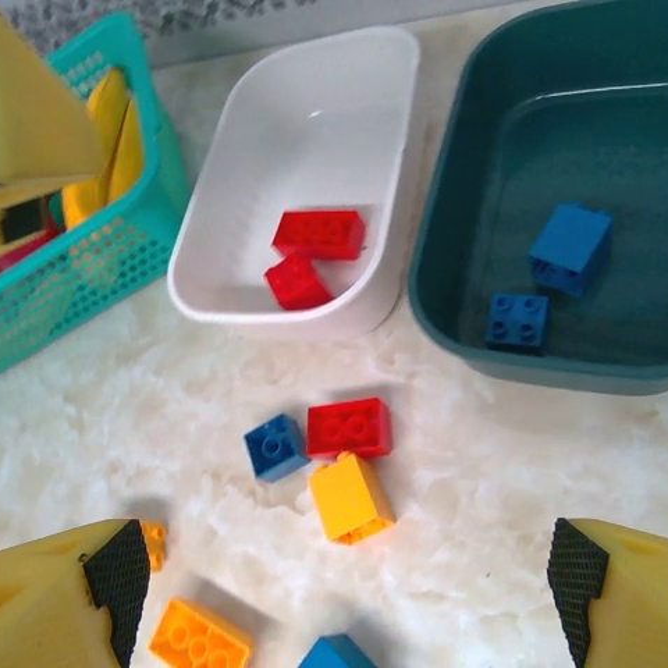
Q1. Someone behind the camera is looking at the red lego seen at (348, 425). Which way should they turn their head to see the blue lego seen at (571, 251), right or left?
A1. right

Q2. Would shifting the red lego seen at (348, 425) a little to the left in the picture bring it closer to the blue lego seen at (571, 251) there?
A2. no

Q3. Scanning this photo from top to bottom, which of the blue lego seen at (571, 251) or the blue brick seen at (277, 448) do you reach last?
A3. the blue brick

